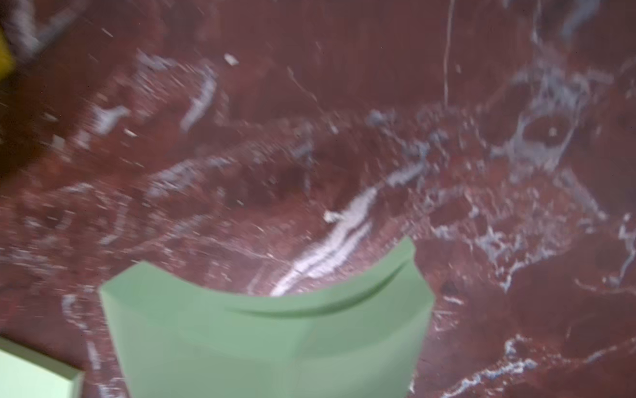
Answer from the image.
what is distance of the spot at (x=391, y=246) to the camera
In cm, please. 19.4 cm
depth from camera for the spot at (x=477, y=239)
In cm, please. 19.3 cm
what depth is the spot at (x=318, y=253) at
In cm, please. 19.5 cm
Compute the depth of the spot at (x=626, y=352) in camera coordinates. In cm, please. 19.8 cm
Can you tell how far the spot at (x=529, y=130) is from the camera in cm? 18.8 cm
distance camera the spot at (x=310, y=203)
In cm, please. 19.3 cm
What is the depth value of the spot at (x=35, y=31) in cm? 18.5 cm
